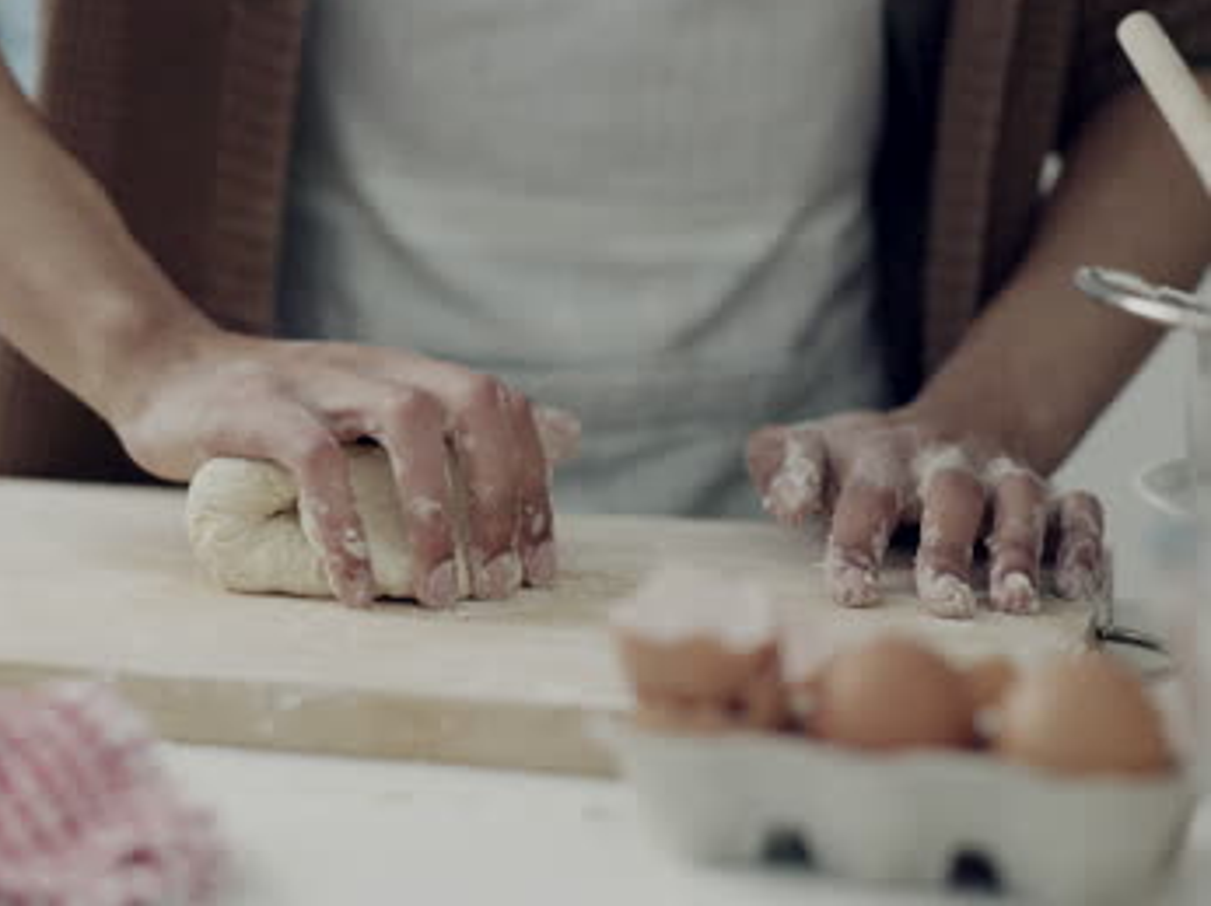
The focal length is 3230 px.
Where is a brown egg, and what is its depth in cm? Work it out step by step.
Position in the image: (1083, 718)
Endpoints: (1002, 708), (1163, 732)
Size in pixels = sqrt((1163 - 1002)**2 + (732 - 708)**2) = 163 px
Physical size ~ 4.4 cm
Distance from the camera = focal length * physical size / size in pixels = 3230 * 4.4 / 163 = 87.2 cm
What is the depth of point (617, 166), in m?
1.478
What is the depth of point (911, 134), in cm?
158.9
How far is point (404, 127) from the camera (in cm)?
148.0
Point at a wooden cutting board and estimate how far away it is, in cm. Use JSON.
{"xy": [243, 648], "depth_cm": 112.5}
